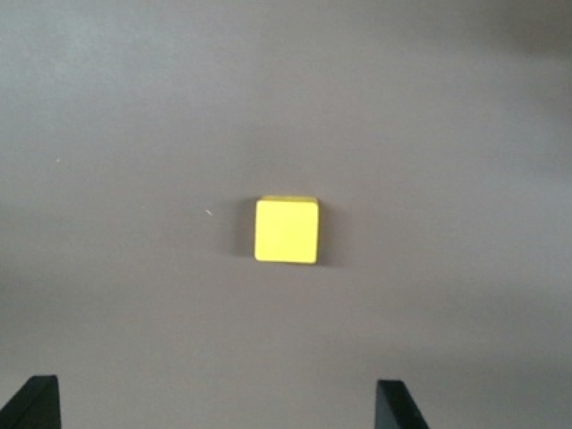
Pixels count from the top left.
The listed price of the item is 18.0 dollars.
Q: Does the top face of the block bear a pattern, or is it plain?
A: The top face is plain, with no visible pattern.
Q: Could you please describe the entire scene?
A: A single yellow block with slightly rounded corners sits near the centre of a grey surface, casting soft shadows to its left and right. A few tiny pale specks are visible on the surface. Two dark gripper fingers extend into view along the bottom edge.
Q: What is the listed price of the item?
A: 18.0 dollars
Q: Quick one: depth of the block located at (x=288, y=229) in millimeters? Digits only.
A: 435
Q: Is the separation between the point at (x=53, y=89) and the camera under 300 millimeters? True or false?
A: false
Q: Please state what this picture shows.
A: The picture shows a yellow block resting on a plain grey surface, with two dark gripper tips visible at the bottom edge.
Q: What is the depth value of the point at (x=504, y=400) in millimeters? Digits only.
A: 499
Q: What's the camera depth reading for the point at (x=148, y=347) in millimeters? Digits only.
A: 511
